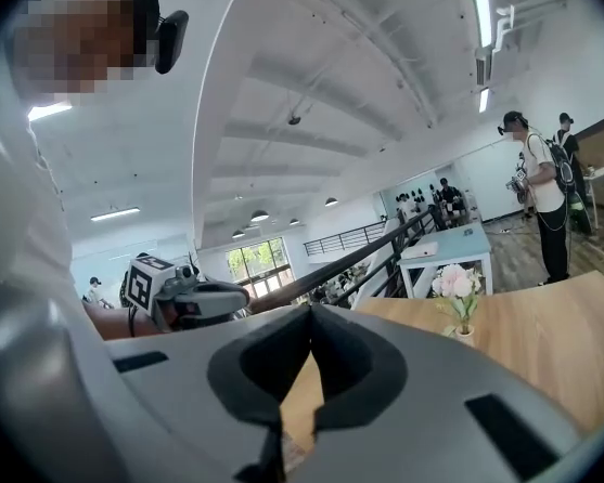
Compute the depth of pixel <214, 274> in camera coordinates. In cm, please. 654.1
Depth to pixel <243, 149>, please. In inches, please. 139.7
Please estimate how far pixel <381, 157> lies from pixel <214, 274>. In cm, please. 826.1
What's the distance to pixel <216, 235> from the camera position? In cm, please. 649.1
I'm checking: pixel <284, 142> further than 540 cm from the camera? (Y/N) N
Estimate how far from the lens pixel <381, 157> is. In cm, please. 532.0
